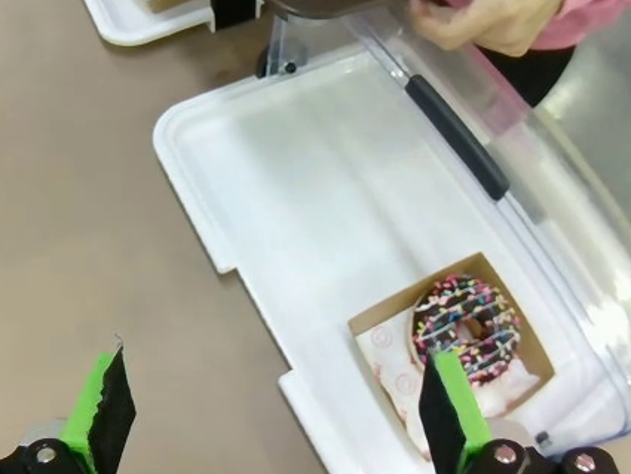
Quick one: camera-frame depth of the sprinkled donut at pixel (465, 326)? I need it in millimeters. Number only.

426

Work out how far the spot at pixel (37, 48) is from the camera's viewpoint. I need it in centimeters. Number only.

55.3

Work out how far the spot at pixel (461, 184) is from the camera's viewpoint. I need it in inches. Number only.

20.9

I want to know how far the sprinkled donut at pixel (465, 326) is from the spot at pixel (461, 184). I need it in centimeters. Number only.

16.4

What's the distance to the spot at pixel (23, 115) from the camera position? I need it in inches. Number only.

20.1

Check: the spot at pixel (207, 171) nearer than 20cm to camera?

No

